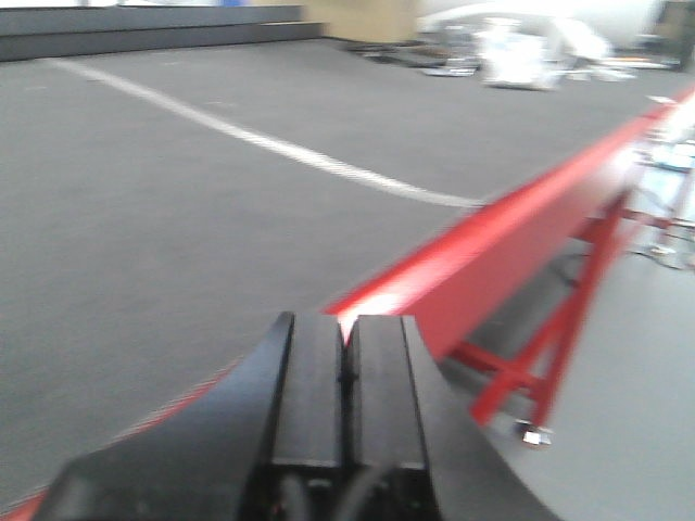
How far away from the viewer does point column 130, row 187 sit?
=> 49.8 centimeters
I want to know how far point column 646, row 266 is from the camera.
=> 230.8 centimeters
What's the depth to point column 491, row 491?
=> 6.8 centimeters
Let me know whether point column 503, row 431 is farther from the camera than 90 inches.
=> no
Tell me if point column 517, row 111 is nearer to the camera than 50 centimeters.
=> no
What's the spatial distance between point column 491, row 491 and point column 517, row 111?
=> 94.1 centimeters
